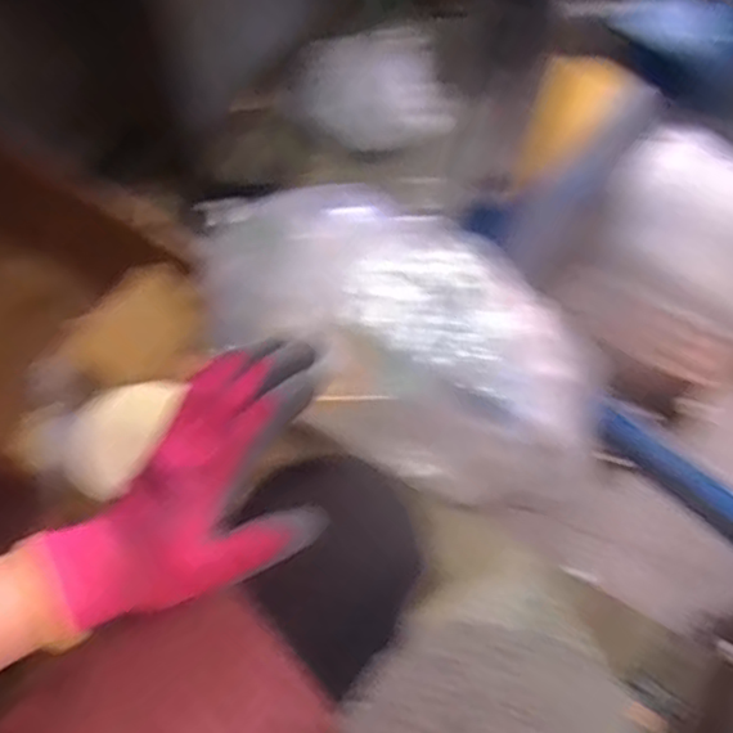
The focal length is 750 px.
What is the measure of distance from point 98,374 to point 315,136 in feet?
1.901

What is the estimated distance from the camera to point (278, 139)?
119.7 centimetres

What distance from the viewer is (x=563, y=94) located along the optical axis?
1.116 m

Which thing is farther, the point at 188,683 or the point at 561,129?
the point at 561,129

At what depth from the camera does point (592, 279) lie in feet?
3.629

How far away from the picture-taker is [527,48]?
1.158 meters

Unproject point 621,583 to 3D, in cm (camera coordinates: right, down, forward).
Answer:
(33.1, 28.1, 97.4)

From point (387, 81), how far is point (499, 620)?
872 millimetres

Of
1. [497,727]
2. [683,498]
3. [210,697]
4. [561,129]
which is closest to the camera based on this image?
[210,697]

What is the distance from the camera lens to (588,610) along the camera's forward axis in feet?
2.959

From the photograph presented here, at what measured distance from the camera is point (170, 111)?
1070 millimetres

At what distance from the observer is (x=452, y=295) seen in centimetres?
69.0

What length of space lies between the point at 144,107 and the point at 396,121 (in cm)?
41.0

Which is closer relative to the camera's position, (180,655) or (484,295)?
(180,655)

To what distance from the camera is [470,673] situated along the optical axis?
67.3cm

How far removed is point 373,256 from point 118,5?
490mm

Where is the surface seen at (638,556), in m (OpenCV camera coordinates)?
(0.344, 0.240, 0.948)

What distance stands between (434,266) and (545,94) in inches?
23.22

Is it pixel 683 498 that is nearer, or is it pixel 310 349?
pixel 310 349

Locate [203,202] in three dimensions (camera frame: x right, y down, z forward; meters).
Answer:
(-0.254, -0.256, 1.170)

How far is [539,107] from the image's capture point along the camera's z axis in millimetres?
1149

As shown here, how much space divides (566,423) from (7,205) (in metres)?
0.728

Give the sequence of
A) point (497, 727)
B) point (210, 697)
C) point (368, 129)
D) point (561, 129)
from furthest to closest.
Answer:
point (368, 129)
point (561, 129)
point (497, 727)
point (210, 697)
